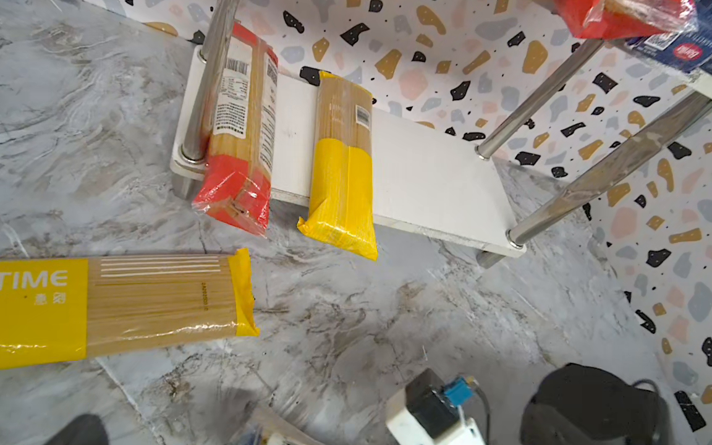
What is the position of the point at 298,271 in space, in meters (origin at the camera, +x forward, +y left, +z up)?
(0.493, 0.071, -0.054)

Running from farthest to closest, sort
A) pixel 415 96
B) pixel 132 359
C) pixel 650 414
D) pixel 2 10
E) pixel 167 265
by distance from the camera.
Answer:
pixel 415 96 > pixel 2 10 > pixel 167 265 > pixel 132 359 > pixel 650 414

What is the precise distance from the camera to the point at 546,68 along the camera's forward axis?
76.1cm

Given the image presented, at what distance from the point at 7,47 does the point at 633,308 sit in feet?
3.611

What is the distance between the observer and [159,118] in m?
0.506

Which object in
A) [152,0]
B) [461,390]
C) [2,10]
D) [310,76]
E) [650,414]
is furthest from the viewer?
[310,76]

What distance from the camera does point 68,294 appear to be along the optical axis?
0.333 m

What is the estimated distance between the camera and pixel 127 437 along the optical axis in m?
0.329

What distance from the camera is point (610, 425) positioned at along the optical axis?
0.270 m

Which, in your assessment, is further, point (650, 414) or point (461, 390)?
point (461, 390)

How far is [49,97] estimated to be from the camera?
0.443 meters

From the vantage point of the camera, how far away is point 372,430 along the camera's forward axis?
17.27 inches

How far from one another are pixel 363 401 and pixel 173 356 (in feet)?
0.652

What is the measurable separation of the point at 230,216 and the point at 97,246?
135 millimetres

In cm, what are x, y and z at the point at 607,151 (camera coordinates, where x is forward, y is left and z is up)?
(94.3, -53.3, 14.4)

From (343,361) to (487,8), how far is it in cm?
54.4

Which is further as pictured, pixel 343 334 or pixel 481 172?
pixel 481 172

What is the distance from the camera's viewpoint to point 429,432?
0.306 meters

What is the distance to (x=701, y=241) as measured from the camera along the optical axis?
0.805m

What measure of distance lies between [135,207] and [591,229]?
2.803ft

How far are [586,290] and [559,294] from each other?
0.267 ft

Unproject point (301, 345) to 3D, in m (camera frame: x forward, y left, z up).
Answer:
(0.446, 0.061, -0.122)

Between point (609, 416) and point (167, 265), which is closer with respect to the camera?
point (609, 416)
